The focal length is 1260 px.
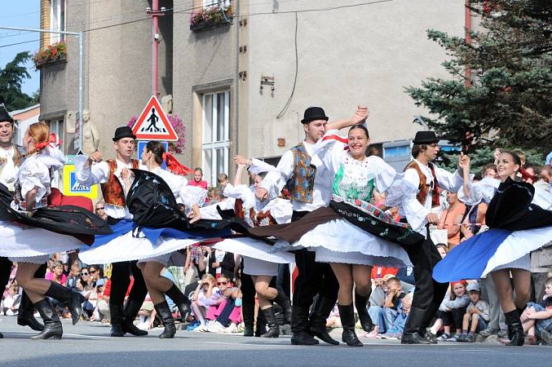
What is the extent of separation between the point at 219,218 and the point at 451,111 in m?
7.89

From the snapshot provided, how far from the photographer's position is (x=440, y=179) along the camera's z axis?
1206 centimetres

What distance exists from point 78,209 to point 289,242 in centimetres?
201

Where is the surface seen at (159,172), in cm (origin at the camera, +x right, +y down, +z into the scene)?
(-119, -11, 1291)

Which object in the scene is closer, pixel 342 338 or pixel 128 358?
pixel 128 358

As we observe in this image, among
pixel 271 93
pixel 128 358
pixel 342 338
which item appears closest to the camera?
pixel 128 358

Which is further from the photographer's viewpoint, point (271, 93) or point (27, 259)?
point (271, 93)

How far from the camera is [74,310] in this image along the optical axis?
11364mm

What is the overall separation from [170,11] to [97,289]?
14991 mm

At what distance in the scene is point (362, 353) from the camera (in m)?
9.38

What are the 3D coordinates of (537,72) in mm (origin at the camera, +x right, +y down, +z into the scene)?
(4064, -1728, 19503)

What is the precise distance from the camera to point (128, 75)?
35.9 meters

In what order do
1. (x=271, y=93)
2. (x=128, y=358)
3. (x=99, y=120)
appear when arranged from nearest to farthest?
1. (x=128, y=358)
2. (x=271, y=93)
3. (x=99, y=120)

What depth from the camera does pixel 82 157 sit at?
42.2 ft

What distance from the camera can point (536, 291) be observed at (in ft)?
46.8

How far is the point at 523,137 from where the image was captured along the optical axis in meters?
20.8

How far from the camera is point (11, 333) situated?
1369 centimetres

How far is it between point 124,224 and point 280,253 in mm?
1622

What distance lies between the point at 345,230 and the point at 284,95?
19.1 metres

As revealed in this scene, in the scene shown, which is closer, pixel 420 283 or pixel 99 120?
pixel 420 283

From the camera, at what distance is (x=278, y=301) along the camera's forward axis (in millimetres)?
14078

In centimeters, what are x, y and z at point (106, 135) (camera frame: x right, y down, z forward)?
(-474, -133, 3524)

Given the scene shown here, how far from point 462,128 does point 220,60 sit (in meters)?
10.2
